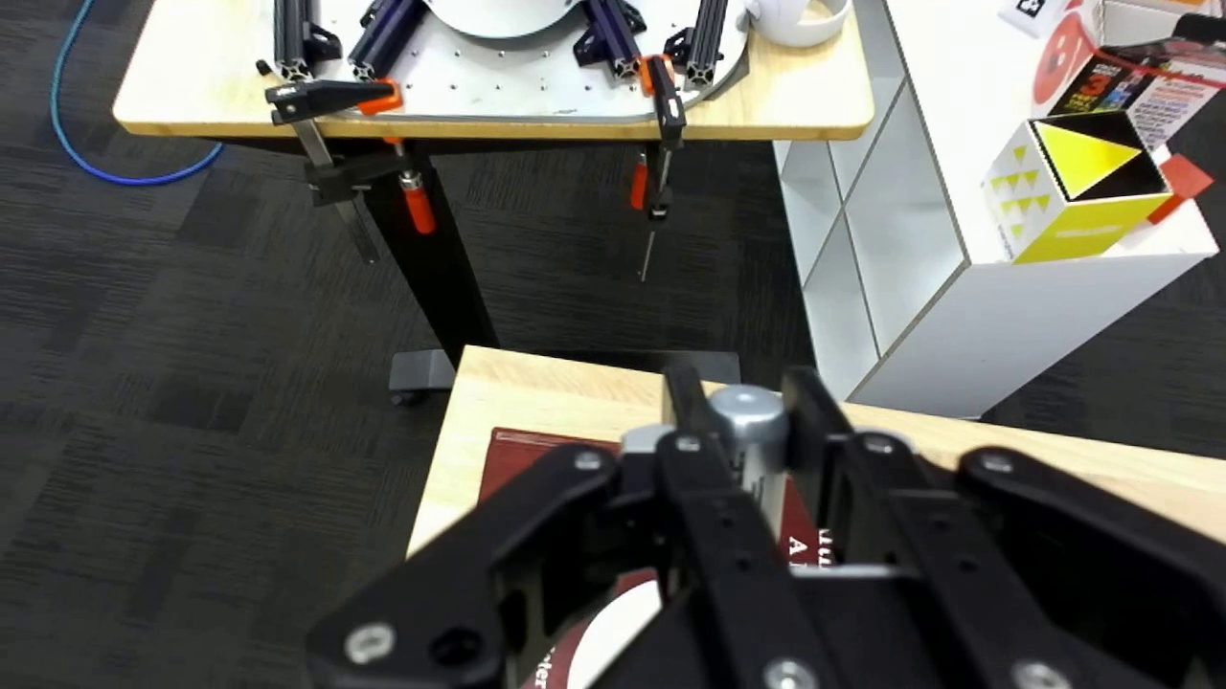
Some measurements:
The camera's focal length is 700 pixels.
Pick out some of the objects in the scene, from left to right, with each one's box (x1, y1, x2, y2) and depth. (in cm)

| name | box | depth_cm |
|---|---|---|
| black and orange clamp | [265, 80, 410, 264] | 66.9 |
| perforated metal plate | [314, 0, 747, 122] | 63.5 |
| black and orange clamp | [631, 55, 686, 280] | 68.7 |
| black and orange clamp | [665, 0, 728, 90] | 62.6 |
| white cube shelf | [775, 0, 1217, 417] | 98.6 |
| yellow and white box | [982, 111, 1172, 263] | 72.6 |

